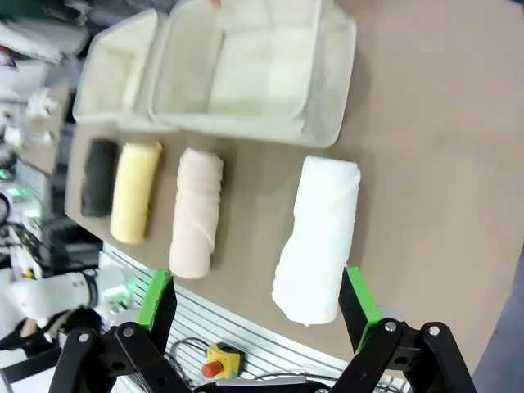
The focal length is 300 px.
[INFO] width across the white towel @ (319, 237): 7.7 centimeters.
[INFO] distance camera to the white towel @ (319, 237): 35.2 centimeters.
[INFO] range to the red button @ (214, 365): 62.1 centimeters.
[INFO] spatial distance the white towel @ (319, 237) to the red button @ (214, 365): 47.1 centimeters.
